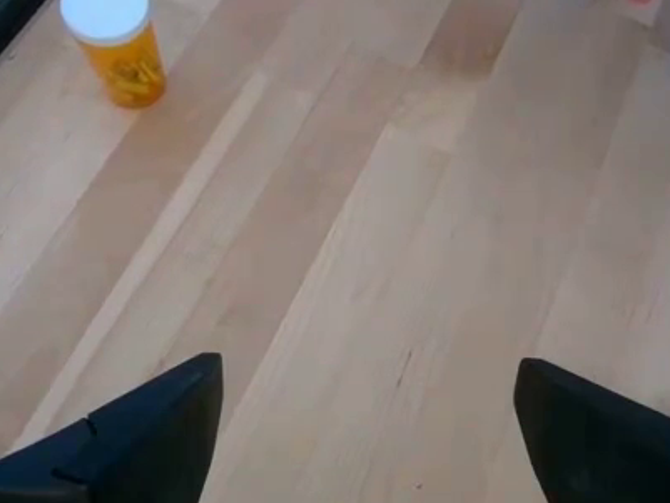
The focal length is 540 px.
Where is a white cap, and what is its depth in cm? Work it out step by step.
Pixel: (114, 24)
Opposite edges: (62, 15), (147, 15)
Size in the image = 147 - 62 = 85 px
True size ≈ 4.4 cm
Distance = focal length · true size / size in the image = 540 · 4.4 / 85 = 28.0 cm
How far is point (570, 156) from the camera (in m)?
0.357
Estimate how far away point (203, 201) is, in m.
0.328
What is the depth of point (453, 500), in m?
0.290
